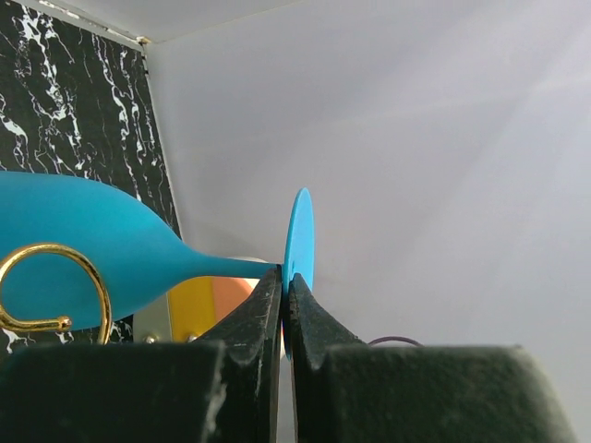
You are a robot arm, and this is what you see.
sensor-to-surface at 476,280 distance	26.5 in
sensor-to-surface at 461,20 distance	24.3 in
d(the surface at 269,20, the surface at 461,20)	14.0 in
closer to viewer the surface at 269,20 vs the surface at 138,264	the surface at 138,264
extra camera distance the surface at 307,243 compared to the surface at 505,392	5.6 in
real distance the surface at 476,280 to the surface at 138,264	26.4 in
